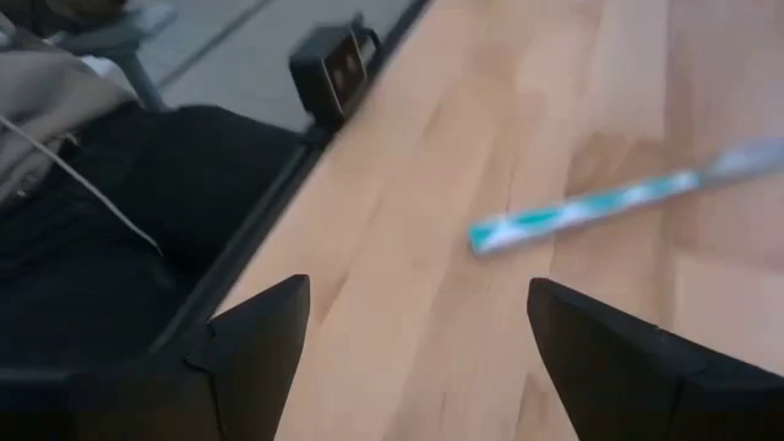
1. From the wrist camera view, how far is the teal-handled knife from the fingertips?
21.6cm
